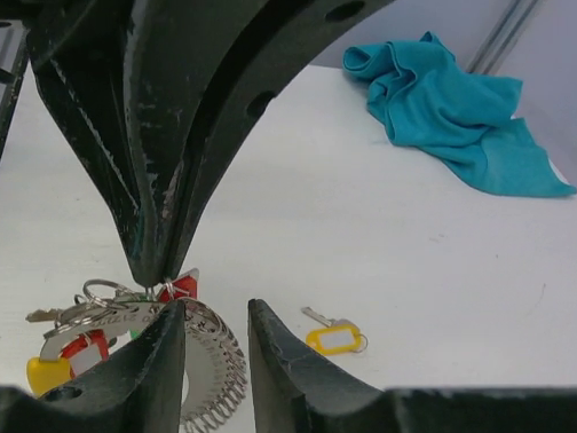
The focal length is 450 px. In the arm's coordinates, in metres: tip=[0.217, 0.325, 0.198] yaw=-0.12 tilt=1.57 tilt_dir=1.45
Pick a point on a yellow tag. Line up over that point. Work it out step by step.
Yellow tag: pixel (344, 338)
Spot straight below the gripper: (217, 307)
Error right in the image ~ 0.141 m
Error up in the image ~ 0.101 m, ignoring height (the point only appears below the landing spot because of the viewpoint)
Image right, in the arm's axes = (cos(yaw), sin(yaw)) = (cos(-0.12), sin(-0.12)) = (0.993, -0.120)
Image up, in the arm's axes = (-sin(yaw), cos(yaw)) = (0.120, 0.993)
Move = error right * image right + error up * image up = 0.141 * (0.993, -0.120) + 0.101 * (0.120, 0.993) = (0.152, 0.083) m
Goal = tip + move = (0.217, 0.325) + (0.152, 0.083) = (0.369, 0.408) m
Length of the move = sqrt(0.152**2 + 0.083**2) = 0.173 m
Lined up before the move (within 0.02 m)? 0.173 >= 0.02, so no
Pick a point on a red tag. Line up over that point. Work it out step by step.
Red tag: pixel (186, 283)
Spot straight below the gripper: (217, 307)
Error right in the image ~ -0.009 m
Error up in the image ~ 0.023 m
Image right, in the arm's axes = (cos(yaw), sin(yaw)) = (cos(-0.12), sin(-0.12)) = (0.993, -0.120)
Image up, in the arm's axes = (-sin(yaw), cos(yaw)) = (0.120, 0.993)
Move = error right * image right + error up * image up = -0.009 * (0.993, -0.120) + 0.023 * (0.120, 0.993) = (-0.006, 0.024) m
Goal = tip + move = (0.217, 0.325) + (-0.006, 0.024) = (0.211, 0.349) m
Length of the move = sqrt((-0.006)**2 + 0.024**2) = 0.025 m
Lined up before the move (within 0.02 m)? 0.025 >= 0.02, so no
